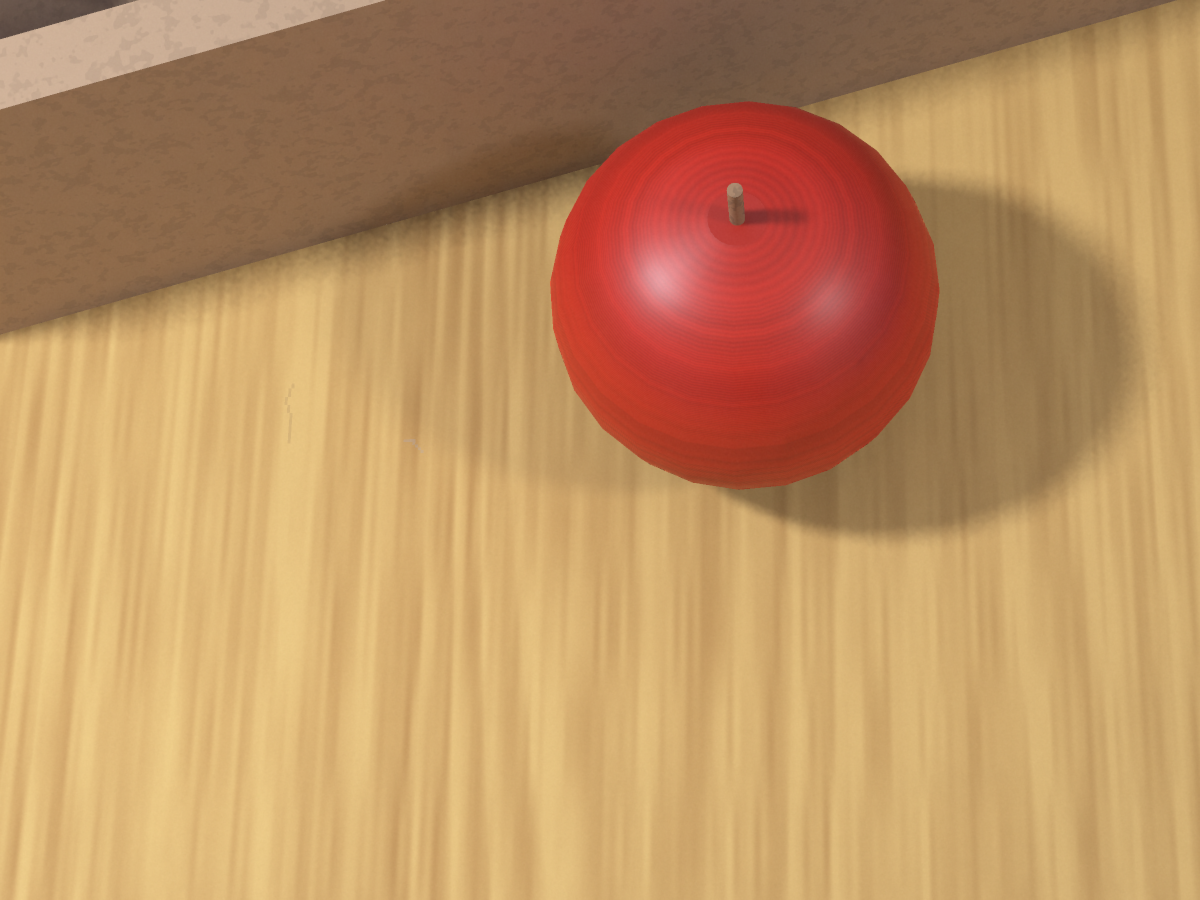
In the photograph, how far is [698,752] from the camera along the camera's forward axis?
404 mm

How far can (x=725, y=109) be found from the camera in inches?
15.30

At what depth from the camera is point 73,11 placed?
0.464m

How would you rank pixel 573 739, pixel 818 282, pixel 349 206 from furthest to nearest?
1. pixel 349 206
2. pixel 573 739
3. pixel 818 282

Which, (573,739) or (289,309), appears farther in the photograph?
(289,309)

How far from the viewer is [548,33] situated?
397 mm

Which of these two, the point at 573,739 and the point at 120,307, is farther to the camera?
the point at 120,307

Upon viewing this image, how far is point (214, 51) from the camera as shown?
376 mm

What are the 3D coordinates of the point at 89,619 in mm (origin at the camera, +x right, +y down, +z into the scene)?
(-93, 31, 423)

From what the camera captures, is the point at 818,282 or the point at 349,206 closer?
the point at 818,282

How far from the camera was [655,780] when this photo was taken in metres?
0.403

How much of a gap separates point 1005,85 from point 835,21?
4.3 centimetres

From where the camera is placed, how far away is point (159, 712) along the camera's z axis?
416 millimetres

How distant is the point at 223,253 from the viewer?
0.439m

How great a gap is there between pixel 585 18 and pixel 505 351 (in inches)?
2.69

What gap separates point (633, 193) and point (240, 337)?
0.319 ft

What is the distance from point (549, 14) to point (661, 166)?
3.5cm

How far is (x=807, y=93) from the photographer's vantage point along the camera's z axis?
44.1 centimetres

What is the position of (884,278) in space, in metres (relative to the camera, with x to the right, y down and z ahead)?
(0.046, -0.028, 0.375)

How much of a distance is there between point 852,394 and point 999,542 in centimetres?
5.3

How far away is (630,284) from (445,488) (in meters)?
0.070

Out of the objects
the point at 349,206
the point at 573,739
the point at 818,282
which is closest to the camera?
the point at 818,282

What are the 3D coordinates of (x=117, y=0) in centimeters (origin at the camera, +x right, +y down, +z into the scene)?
(-9.6, -9.0, 46.4)
